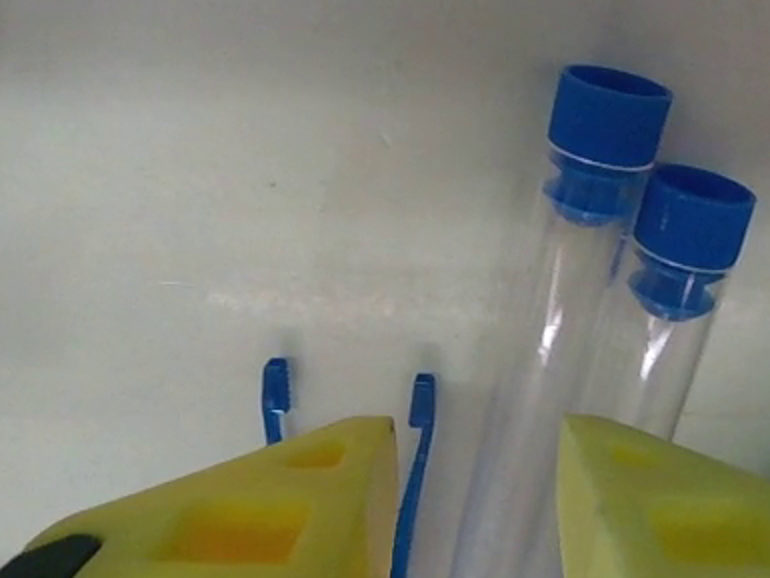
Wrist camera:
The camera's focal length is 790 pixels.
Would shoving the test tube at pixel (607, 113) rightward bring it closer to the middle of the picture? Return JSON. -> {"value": "no"}
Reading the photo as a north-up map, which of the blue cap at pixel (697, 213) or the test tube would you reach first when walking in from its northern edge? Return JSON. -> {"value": "the test tube"}
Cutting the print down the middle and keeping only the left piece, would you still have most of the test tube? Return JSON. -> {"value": "no"}
